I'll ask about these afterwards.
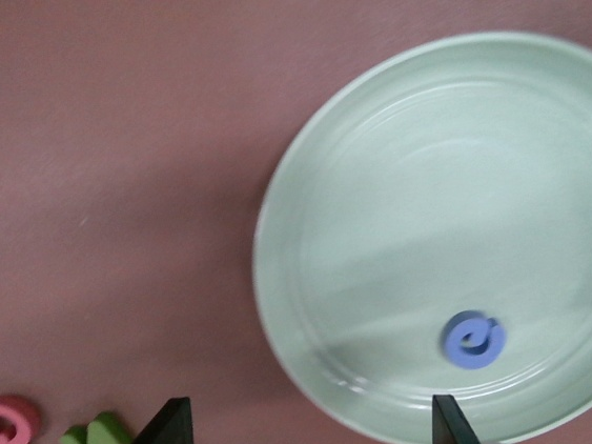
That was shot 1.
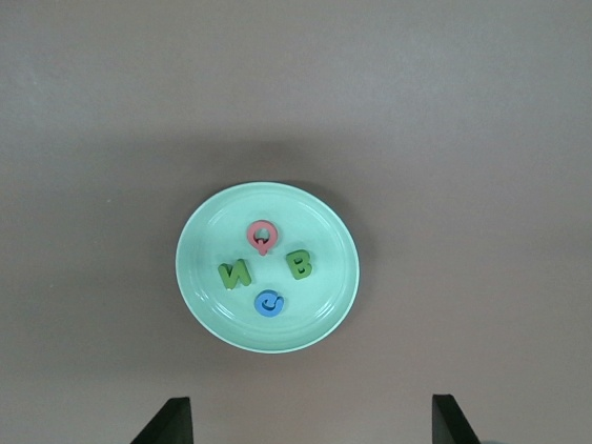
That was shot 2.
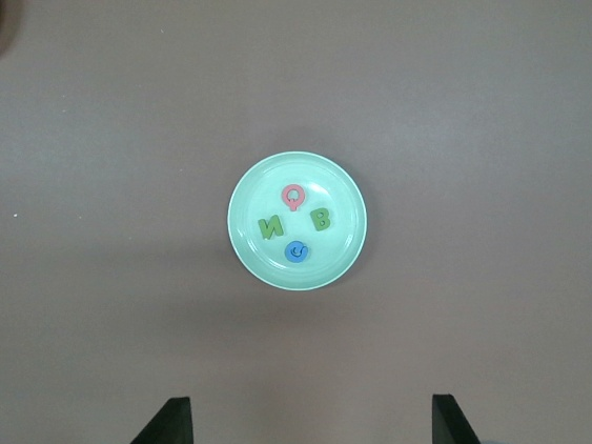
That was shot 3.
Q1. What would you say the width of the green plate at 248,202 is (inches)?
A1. Roughly 7.8 in

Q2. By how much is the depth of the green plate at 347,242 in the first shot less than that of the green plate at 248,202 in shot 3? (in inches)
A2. 15.5 in

